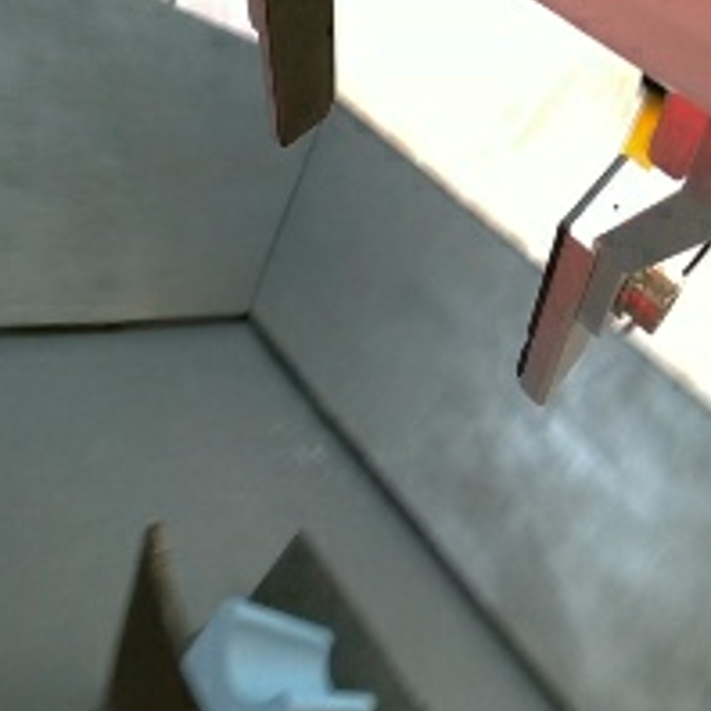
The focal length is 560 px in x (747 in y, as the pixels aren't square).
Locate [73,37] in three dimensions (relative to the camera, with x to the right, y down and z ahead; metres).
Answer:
(-0.206, -0.175, 0.411)

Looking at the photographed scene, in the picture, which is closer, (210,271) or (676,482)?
(676,482)

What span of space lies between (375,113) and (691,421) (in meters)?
0.435

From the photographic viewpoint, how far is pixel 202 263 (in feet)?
1.572

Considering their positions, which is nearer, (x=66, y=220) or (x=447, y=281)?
(x=66, y=220)

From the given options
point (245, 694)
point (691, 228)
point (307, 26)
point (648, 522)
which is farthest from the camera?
point (648, 522)

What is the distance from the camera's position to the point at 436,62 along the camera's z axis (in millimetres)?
626

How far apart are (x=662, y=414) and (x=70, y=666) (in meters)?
0.392

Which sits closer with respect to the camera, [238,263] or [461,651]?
[461,651]

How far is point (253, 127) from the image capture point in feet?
1.738

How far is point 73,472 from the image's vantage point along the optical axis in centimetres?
32.2

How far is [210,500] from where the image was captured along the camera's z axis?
0.352m

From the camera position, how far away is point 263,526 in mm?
357

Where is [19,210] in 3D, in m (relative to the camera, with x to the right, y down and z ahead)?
(-0.223, -0.073, 0.376)

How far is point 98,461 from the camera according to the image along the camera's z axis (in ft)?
1.096

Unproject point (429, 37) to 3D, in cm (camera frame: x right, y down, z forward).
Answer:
(8.4, -27.2, 63.1)

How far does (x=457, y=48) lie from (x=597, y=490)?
0.396 metres

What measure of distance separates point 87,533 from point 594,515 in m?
0.320

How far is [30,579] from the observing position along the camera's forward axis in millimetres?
269

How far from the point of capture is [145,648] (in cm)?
22.1

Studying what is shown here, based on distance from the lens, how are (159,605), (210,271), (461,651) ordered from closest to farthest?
(159,605) < (461,651) < (210,271)

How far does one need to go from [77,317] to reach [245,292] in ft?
0.495

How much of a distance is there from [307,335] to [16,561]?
0.874 feet
